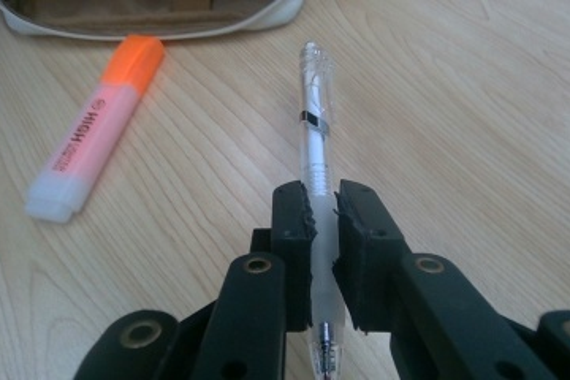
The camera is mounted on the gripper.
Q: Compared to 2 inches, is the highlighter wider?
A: no
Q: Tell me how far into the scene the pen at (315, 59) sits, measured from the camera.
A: approx. 5.7 inches
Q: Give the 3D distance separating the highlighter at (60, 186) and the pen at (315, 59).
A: approx. 5.1 inches
